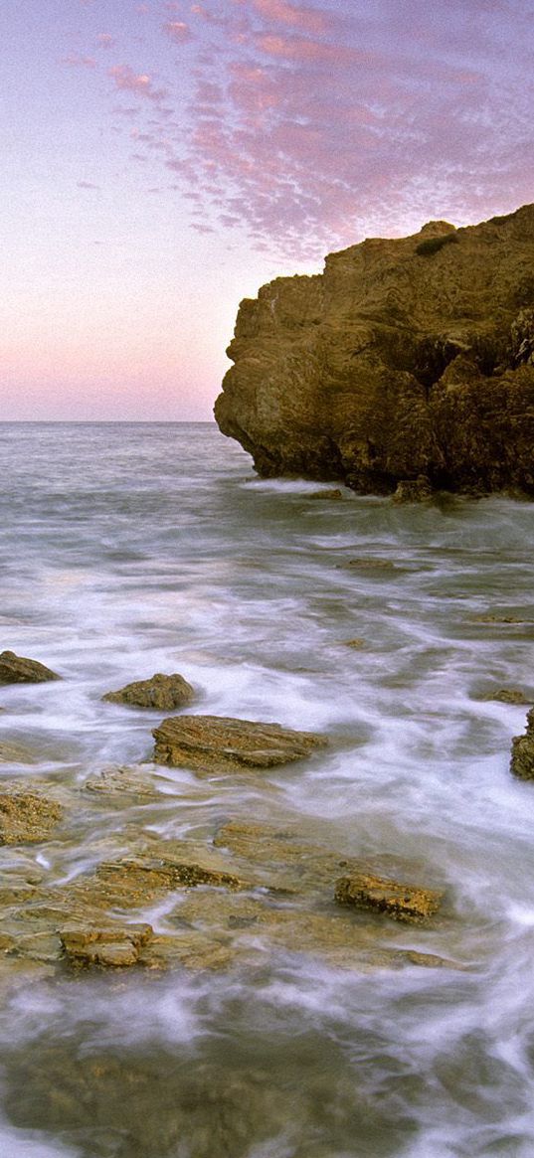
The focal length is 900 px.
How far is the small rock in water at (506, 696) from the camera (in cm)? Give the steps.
Endpoints: (487, 694), (533, 704)
True size ~ 39.6 cm
Size in pixels = sqrt((533 - 487)**2 + (704 - 694)**2) = 47 px
Depth = focal length * true size / size in pixels = 900 * 39.6 / 47 = 758.3 cm
